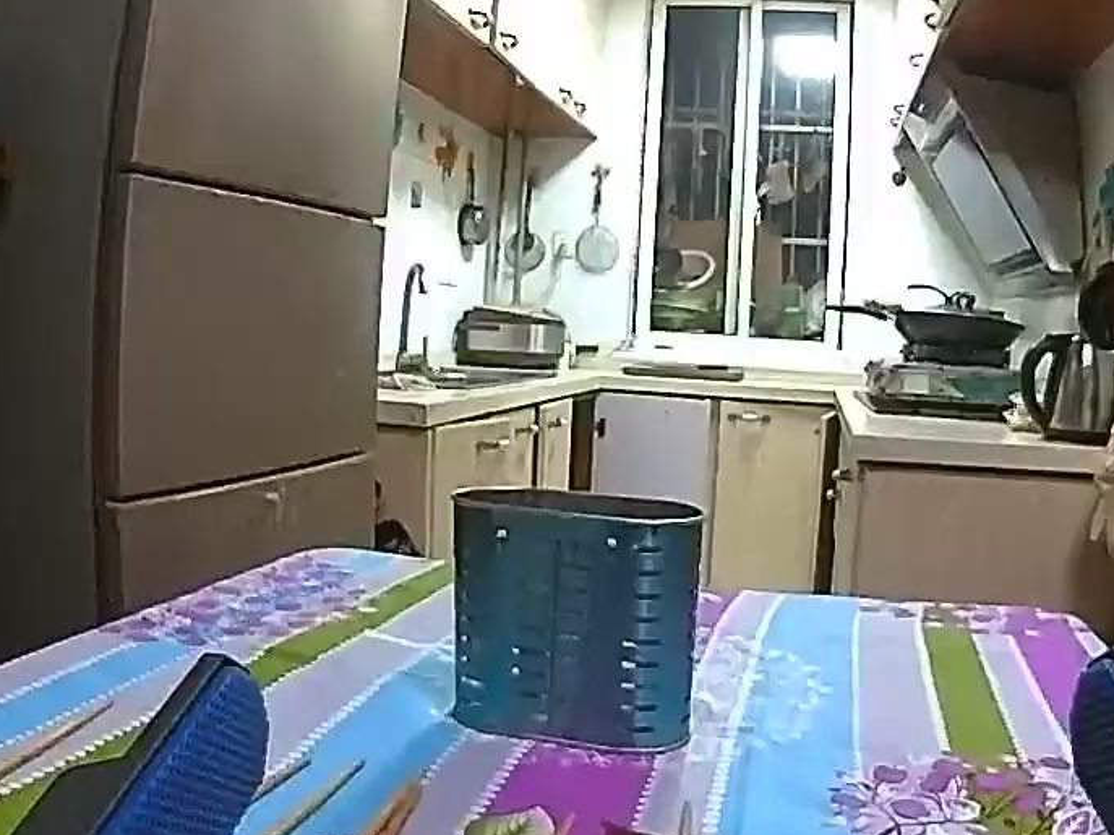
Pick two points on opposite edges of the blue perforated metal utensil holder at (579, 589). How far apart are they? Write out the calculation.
Physical span ≈ 14.1 cm
Edges: (457, 611), (694, 627)
Span in the image = √((694 − 457)² + (627 − 611)²) = 238 px
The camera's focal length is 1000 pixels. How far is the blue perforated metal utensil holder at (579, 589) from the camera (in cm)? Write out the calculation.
Distance = focal length × physical span ÷ span in the image = 1000 × 14.1 ÷ 238 = 59.2 cm
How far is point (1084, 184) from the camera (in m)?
2.26
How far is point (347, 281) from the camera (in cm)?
137.4
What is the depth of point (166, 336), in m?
1.00
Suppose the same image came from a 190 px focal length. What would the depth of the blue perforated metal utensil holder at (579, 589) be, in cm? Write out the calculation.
Distance = focal length × physical span ÷ span in the image = 190 × 14.1 ÷ 238 = 11.3 cm
